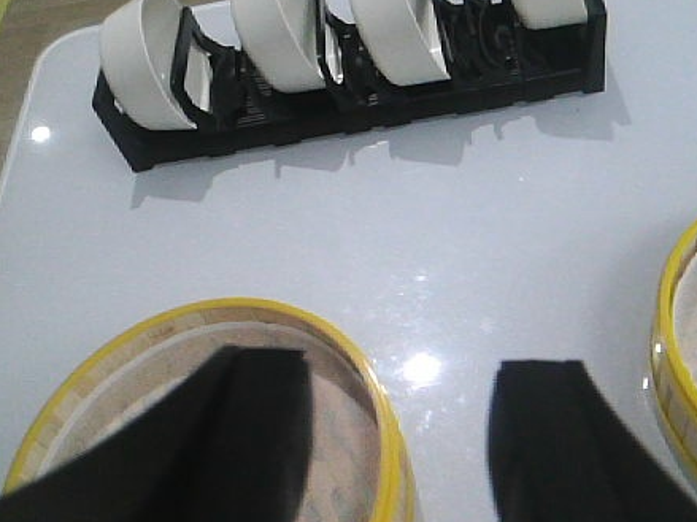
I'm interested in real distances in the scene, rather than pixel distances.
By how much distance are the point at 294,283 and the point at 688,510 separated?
0.505 meters

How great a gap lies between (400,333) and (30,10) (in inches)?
93.70

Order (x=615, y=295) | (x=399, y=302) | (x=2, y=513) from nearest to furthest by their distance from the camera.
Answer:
1. (x=2, y=513)
2. (x=615, y=295)
3. (x=399, y=302)

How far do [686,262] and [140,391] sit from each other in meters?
0.349

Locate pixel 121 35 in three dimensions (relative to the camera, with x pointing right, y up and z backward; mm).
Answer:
(-174, 174, -609)

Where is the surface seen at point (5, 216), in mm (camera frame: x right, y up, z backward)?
(-287, 38, -681)

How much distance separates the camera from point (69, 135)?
0.727 m

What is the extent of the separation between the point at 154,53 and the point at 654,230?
1.310 ft

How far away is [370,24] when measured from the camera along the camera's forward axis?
0.581 m

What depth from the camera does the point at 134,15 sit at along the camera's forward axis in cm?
61.2

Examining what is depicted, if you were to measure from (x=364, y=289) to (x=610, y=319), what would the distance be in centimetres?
17.2

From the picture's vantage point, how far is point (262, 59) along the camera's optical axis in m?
0.611

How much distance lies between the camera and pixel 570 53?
615 mm

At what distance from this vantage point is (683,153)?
22.33 inches

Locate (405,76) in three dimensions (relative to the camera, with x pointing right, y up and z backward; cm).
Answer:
(4.5, 14.6, -61.1)

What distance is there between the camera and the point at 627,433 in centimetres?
9.5

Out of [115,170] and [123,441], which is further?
[115,170]

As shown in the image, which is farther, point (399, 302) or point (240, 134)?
point (240, 134)

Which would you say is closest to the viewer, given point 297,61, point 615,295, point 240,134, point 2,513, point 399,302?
point 2,513

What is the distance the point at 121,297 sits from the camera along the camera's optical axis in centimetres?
60.7

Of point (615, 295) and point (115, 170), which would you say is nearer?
point (615, 295)

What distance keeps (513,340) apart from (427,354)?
0.190 feet

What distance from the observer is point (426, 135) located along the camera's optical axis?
2.085 feet
